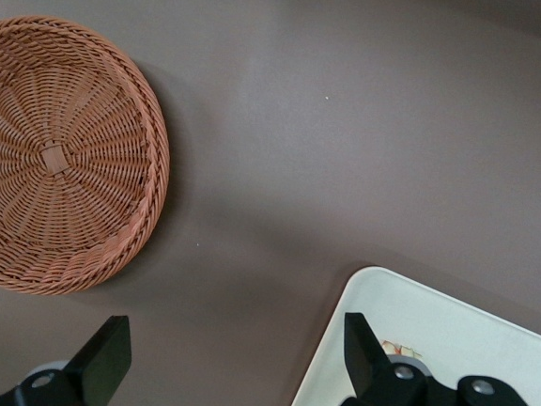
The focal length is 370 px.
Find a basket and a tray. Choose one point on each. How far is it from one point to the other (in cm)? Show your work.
Basket: pixel (54, 152), depth ≈ 43.1 cm
Tray: pixel (466, 332), depth ≈ 40.1 cm
Difference across the image ≈ 51.5 cm
Depth difference = 43.1 − 40.1 = 3.0 cm
Straight-line distance = √(difference across the image² + depth difference²) = √(51.5² + 3.0²) = 51.6 cm
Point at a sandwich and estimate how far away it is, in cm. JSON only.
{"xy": [398, 347], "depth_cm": 40.9}
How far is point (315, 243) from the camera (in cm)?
41.6
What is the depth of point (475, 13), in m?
0.388
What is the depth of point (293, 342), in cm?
42.4
